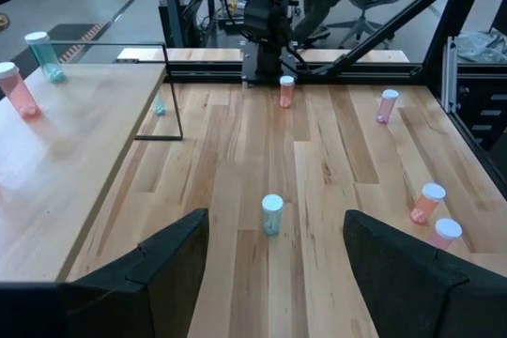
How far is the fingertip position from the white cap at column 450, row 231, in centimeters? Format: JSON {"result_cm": 32.0}
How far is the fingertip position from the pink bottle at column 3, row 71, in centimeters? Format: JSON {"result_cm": 39.9}
